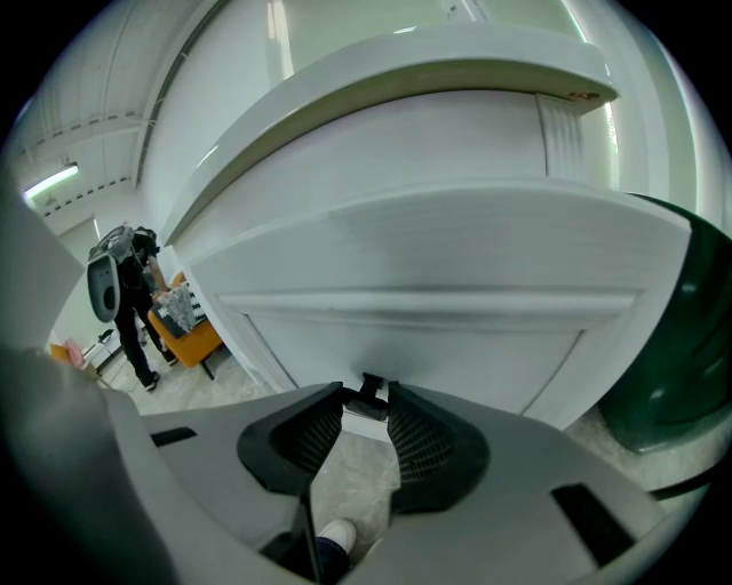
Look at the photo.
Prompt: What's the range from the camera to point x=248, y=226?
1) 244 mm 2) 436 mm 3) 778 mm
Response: 1

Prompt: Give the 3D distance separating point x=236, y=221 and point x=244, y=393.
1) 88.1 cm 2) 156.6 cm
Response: 1

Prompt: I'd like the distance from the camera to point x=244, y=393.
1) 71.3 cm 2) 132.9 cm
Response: 1

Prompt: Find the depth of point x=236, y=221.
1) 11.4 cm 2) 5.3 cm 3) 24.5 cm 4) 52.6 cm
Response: 3

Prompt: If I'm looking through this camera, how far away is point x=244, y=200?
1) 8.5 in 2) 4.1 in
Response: 1

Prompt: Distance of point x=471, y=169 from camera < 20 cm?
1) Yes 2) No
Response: 1

